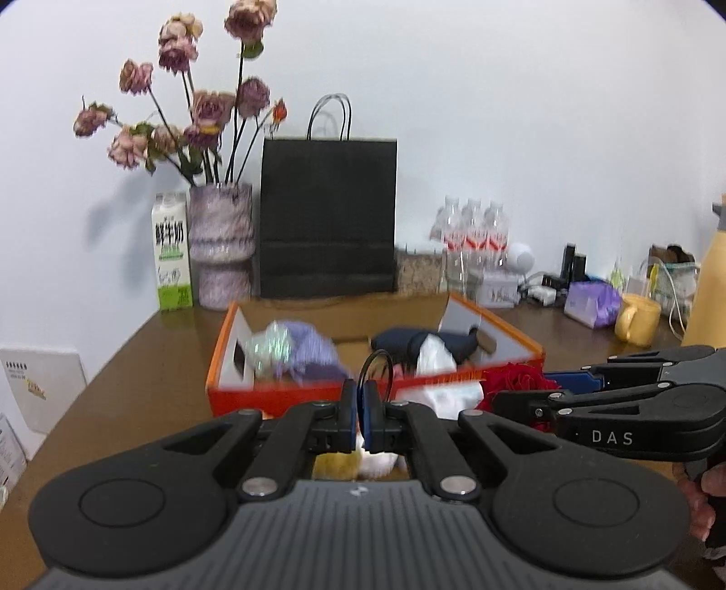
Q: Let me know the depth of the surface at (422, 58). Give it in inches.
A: 25.0 in
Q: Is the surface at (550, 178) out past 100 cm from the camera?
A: no
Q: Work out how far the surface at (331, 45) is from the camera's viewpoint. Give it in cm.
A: 59.8 cm
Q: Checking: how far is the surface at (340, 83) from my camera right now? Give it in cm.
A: 63.3 cm
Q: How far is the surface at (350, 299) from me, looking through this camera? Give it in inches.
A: 19.4 in
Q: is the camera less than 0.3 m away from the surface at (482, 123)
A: no
